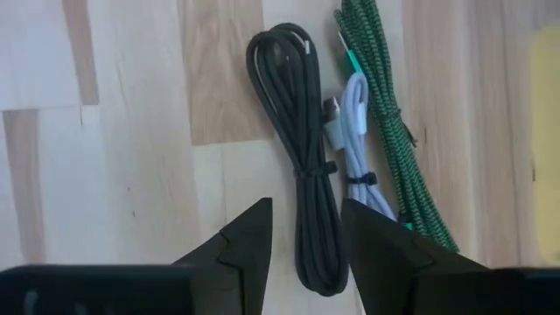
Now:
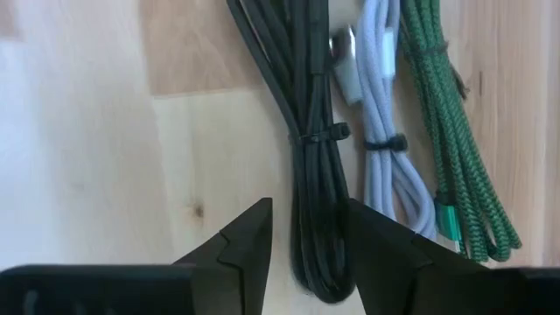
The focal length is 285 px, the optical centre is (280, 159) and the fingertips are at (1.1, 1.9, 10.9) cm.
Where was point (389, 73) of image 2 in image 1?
[363, 132]
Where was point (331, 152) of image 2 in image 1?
[324, 183]
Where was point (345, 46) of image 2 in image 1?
[332, 111]
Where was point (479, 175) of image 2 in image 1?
[426, 200]
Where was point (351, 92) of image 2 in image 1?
[336, 142]
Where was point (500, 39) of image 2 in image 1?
[436, 106]
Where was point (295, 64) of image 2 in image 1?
[298, 123]
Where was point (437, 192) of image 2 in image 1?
[399, 213]
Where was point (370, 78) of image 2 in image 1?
[350, 135]
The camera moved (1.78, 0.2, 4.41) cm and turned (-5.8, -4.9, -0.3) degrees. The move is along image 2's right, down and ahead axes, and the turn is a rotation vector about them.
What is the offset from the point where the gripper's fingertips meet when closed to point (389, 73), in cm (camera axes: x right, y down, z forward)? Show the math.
Match in image 1: (363, 132)
Lens distortion: small
Without the rotation = (363, 132) rotated by (5.8, 4.9, 0.3) degrees = (392, 102)
Parallax in y = 102 - 73 = 29 px
Pixels from centre = 102 - 159 = -57 px
Depth = (focal length * move down - pixels from centre * move ahead) / parallax = (285 * 0.2 - (-57) * 4.41) / 29 = (57 - (-251.37)) / 29 = 308.37 / 29 = 10.6 cm
Right of the camera = (x - centre x) * depth / focal length = (389 - 280) * 10.6 / 285 = 4.1 cm
Down from the camera = (y - centre y) * depth / focal length = (73 - 159) * 10.6 / 285 = -3.2 cm
Offset = (right, down, depth) - fingertips = (4.1, -3.2, 10.6) - (1.1, 1.9, 10.9) = (3.0, -5.1, -0.3) cm
Between the fingers? no
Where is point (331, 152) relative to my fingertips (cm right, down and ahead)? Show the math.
Match in image 1: (324, 183)
Lens distortion: small
Without the rotation = (324, 183) rotated by (5.8, 4.9, 0.3) degrees = (349, 155)
Parallax in x = 349 - 331 = 18 px
Pixels from centre = 349 - 280 = 69 px
Depth = (focal length * move right - pixels from centre * move ahead) / parallax = (285 * 1.78 - 69 * 4.41) / 18 = (507.3 - 304.29) / 18 = 203.01 / 18 = 11.3 cm
Right of the camera = (x - centre x) * depth / focal length = (331 - 280) * 11.3 / 285 = 2.0 cm
Down from the camera = (y - centre y) * depth / focal length = (152 - 159) * 11.3 / 285 = -0.3 cm
Offset = (right, down, depth) - fingertips = (2.0, -0.3, 11.3) - (1.1, 1.9, 10.9) = (0.9, -2.2, 0.4) cm
Between the fingers? no
